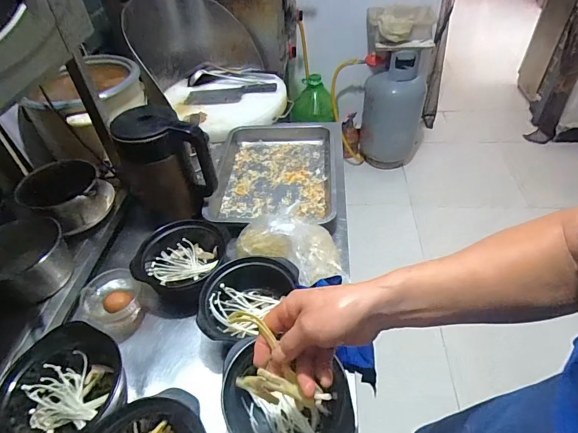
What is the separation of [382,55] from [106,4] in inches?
45.66

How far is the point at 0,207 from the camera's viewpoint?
28.21 inches

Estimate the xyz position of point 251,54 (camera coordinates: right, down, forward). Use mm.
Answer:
(-139, -600, 1395)

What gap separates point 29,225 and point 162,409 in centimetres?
46.4

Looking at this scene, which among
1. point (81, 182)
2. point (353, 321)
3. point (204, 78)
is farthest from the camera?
point (204, 78)

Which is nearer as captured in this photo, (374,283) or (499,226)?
(374,283)

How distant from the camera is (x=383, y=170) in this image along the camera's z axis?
2.112 meters

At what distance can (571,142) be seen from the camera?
6.813 ft

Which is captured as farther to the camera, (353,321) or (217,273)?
(217,273)

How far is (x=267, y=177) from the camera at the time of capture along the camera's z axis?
95.7 cm

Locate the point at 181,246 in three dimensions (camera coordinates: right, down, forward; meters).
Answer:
(-0.220, 0.062, 0.772)

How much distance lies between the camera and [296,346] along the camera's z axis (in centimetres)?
39.6

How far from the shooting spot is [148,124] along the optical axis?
2.402 ft

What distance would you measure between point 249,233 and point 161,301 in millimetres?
210

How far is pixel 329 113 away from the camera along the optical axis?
213.9cm

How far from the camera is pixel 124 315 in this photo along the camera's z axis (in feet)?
2.151

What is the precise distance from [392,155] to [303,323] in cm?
199.9

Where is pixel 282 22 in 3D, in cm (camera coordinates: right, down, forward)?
(-2.3, -70.2, 136.2)

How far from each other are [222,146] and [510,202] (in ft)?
5.528

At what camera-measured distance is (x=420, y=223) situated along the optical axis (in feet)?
6.600

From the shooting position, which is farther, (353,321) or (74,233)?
(74,233)

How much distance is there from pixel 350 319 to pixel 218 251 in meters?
0.443

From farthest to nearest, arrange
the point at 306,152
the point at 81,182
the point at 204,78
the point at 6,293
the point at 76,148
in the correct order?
the point at 204,78
the point at 306,152
the point at 76,148
the point at 81,182
the point at 6,293
